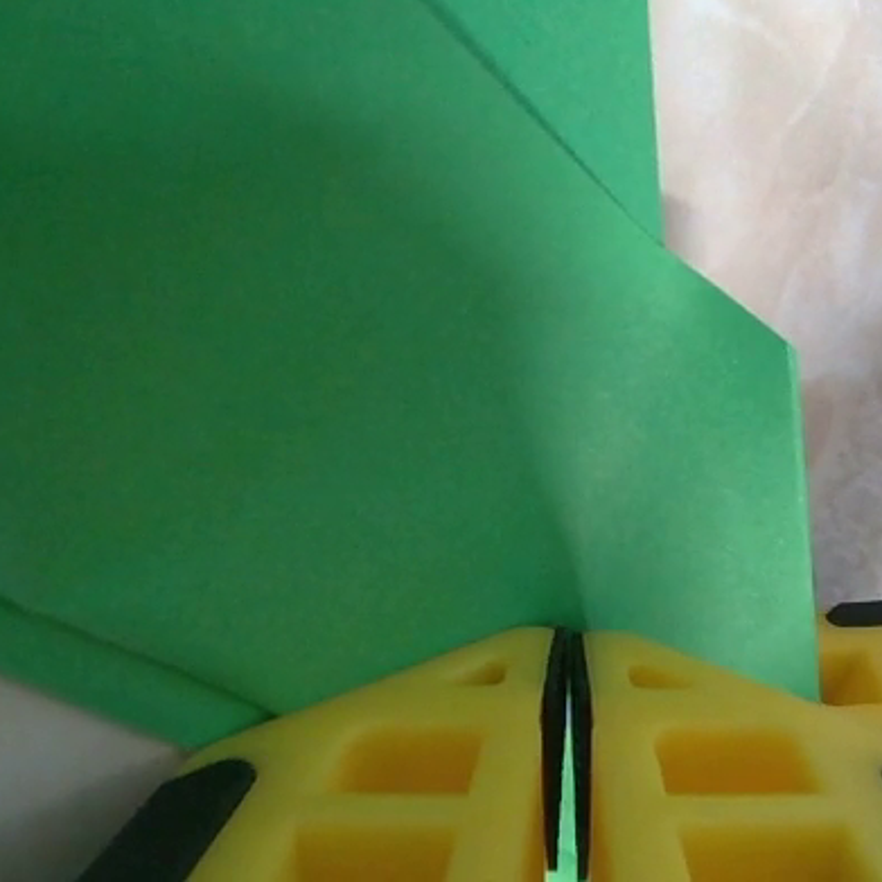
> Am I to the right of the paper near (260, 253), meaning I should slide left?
yes
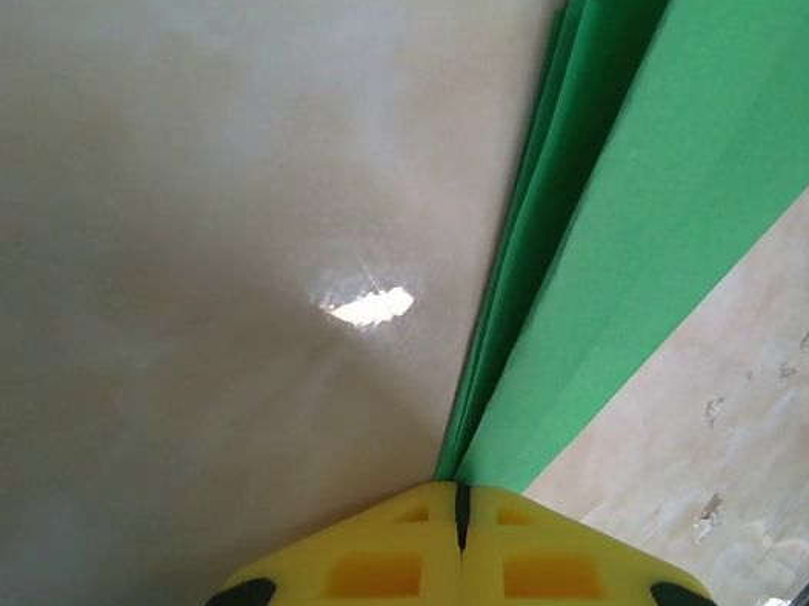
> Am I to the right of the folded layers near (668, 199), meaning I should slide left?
no
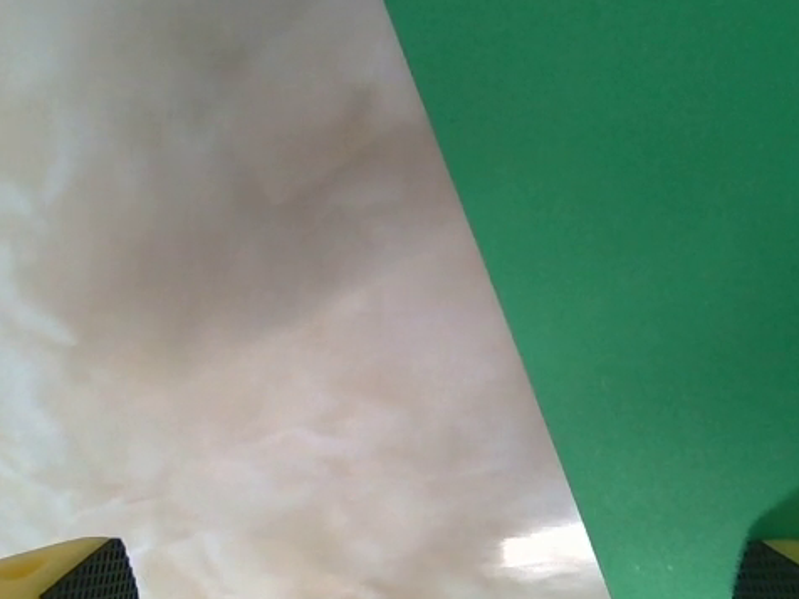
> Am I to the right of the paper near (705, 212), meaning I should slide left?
no
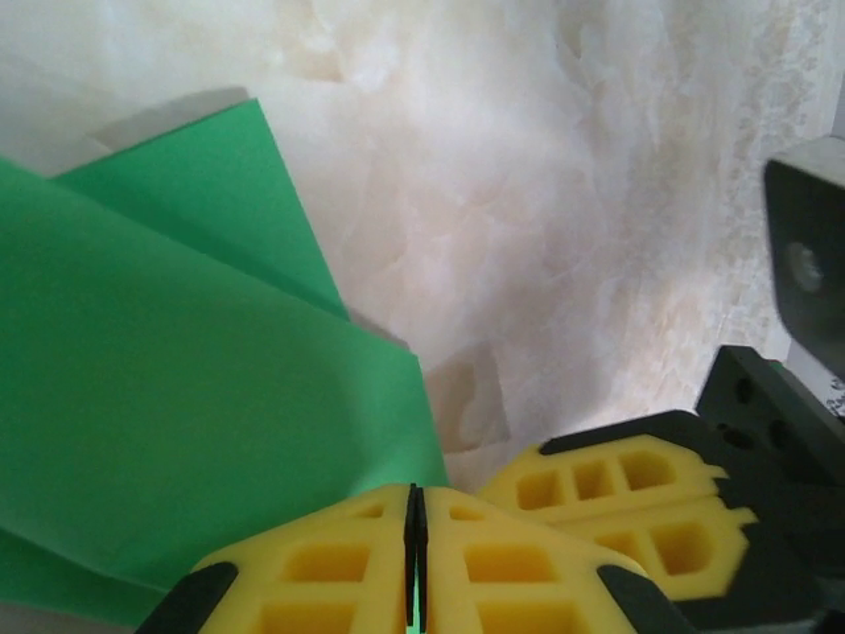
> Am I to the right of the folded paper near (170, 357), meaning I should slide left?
yes
